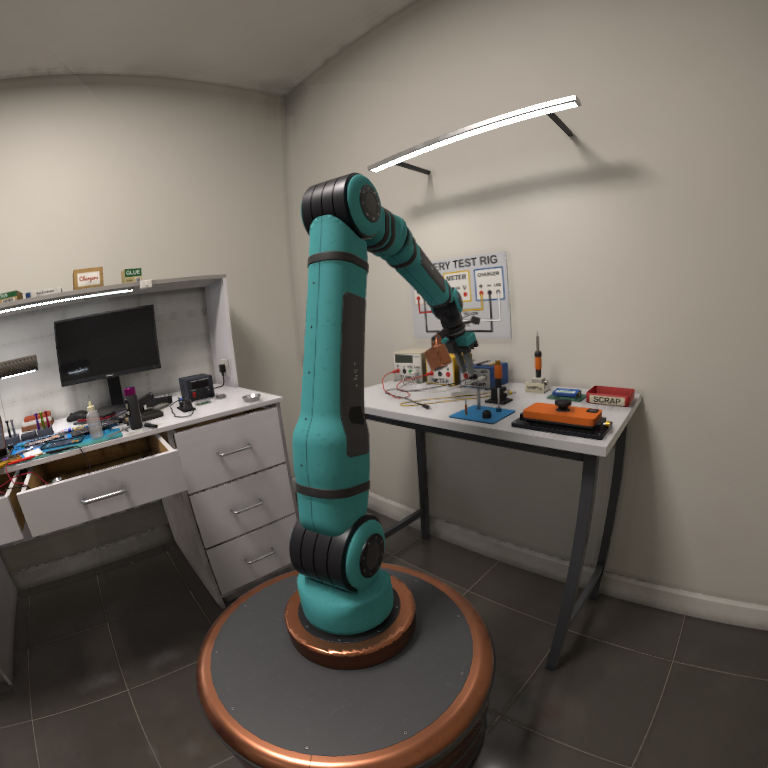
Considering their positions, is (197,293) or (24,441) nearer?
(24,441)

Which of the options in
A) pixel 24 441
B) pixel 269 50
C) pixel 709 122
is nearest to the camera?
pixel 709 122

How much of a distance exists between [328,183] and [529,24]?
114.0 centimetres

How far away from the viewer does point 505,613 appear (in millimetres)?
1134

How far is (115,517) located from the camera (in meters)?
1.492

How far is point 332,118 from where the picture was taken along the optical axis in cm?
164.6

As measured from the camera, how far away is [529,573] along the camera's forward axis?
1325mm

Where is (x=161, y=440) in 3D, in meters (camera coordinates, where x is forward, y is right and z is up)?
(1.027, -0.675, -0.171)

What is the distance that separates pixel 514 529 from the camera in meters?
1.381

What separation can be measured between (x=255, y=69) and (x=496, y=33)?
4.404 feet

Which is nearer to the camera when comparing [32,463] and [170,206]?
[32,463]

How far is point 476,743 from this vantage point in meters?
0.506

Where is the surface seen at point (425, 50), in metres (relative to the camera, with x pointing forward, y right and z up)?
(1.178, 0.173, 1.394)

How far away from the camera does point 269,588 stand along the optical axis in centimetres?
78.6

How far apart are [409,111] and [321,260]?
1215 mm

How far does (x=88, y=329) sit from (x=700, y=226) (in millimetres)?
2193

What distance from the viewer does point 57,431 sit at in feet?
3.537

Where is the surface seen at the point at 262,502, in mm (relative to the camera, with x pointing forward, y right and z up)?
(1298, -438, -427)

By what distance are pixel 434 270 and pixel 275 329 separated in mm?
1364

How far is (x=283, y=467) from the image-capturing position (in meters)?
1.393

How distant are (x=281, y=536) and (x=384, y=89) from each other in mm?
1966

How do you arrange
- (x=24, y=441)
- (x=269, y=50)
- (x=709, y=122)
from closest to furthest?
(x=709, y=122)
(x=24, y=441)
(x=269, y=50)

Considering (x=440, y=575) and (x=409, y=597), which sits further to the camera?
(x=440, y=575)
